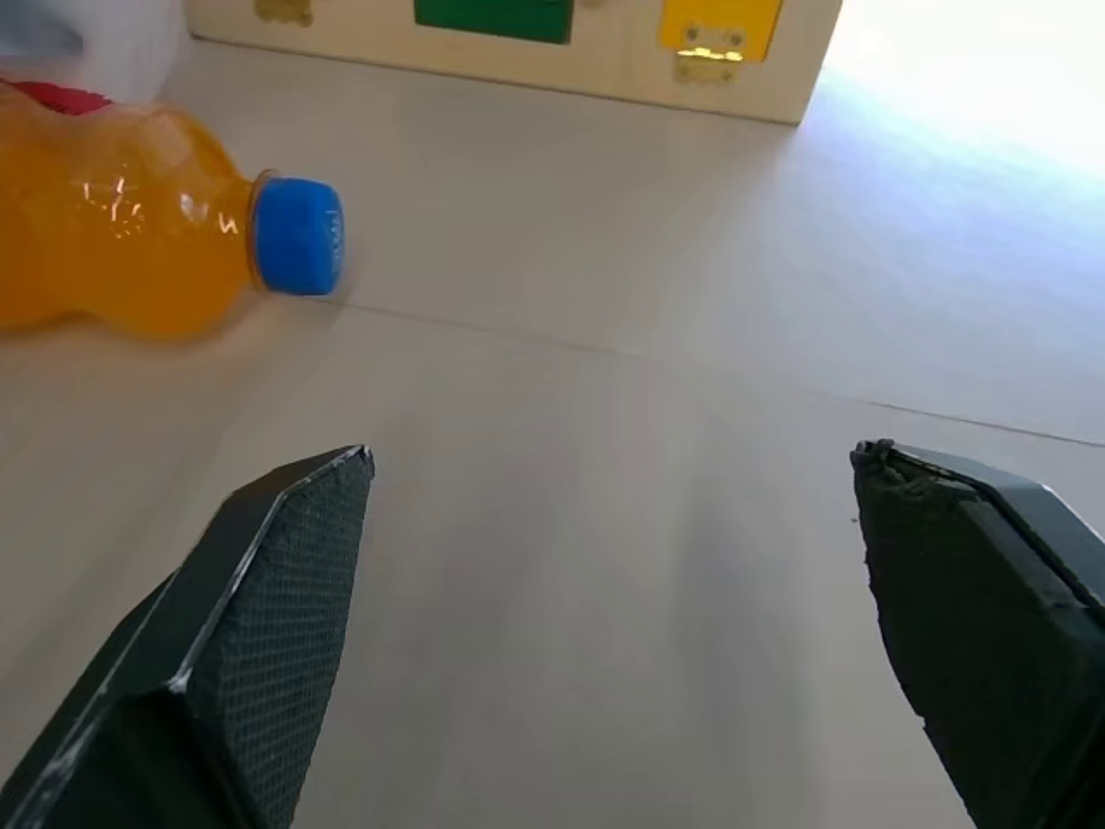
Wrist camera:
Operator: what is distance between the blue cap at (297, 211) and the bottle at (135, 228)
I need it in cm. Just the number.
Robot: 3.8
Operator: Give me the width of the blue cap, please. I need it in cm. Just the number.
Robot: 2.3
